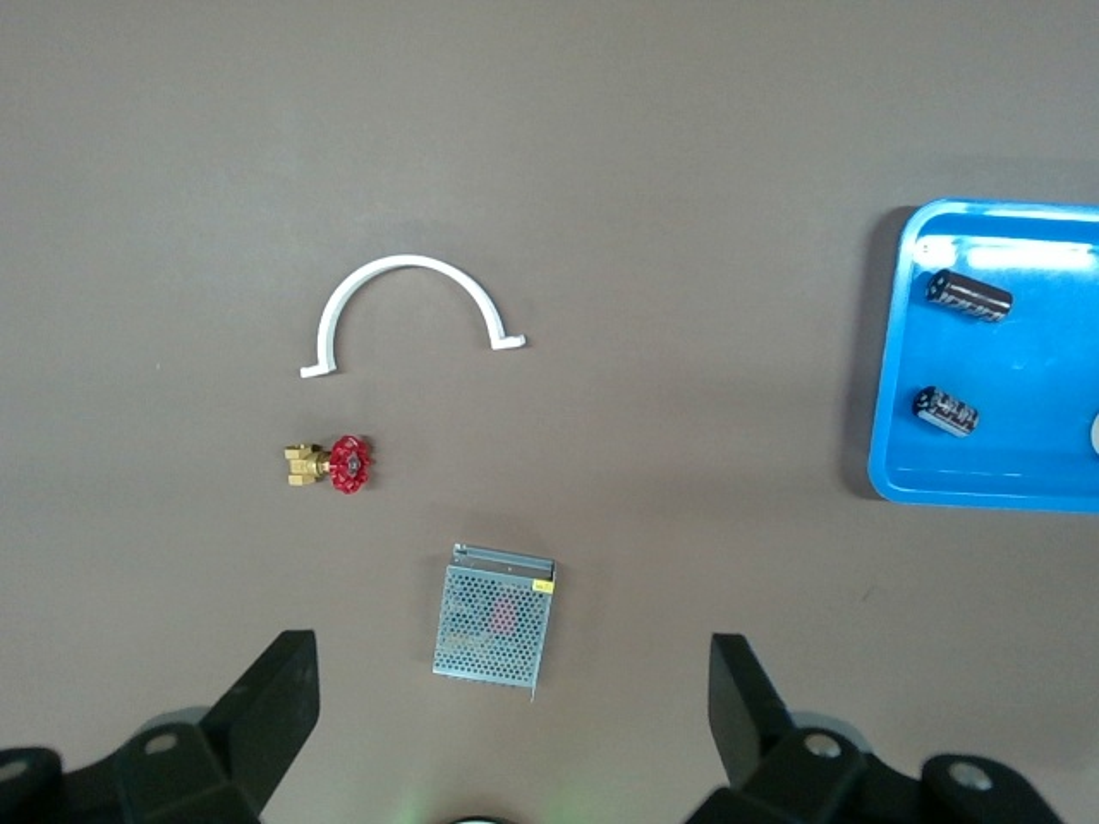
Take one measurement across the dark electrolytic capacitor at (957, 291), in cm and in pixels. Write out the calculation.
Physical size ≈ 6.8 cm
Edge pixels: (929, 281), (1008, 310)
Size in the image = √((1008 − 929)² + (310 − 281)²) = 84 px
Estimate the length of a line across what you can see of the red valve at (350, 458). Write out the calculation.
Physical size ≈ 5.0 cm
Edge pixels: (350, 436), (350, 493)
Size in the image = 493 − 436 = 57 px
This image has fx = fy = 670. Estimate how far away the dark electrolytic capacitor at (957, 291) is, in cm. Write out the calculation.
Depth = focal length × physical size / size in the image = 670 × 6.8 / 84 = 54.2 cm
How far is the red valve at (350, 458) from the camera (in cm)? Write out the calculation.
Depth = focal length × physical size / size in the image = 670 × 5.0 / 57 = 58.8 cm
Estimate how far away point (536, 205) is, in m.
0.58
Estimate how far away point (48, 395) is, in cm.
61.7
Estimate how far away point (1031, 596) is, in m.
0.64
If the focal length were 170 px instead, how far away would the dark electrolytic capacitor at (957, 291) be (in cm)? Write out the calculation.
Depth = focal length × physical size / size in the image = 170 × 6.8 / 84 = 13.8 cm
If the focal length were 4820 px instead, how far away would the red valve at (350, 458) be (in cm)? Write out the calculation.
Depth = focal length × physical size / size in the image = 4820 × 5.0 / 57 = 422.8 cm
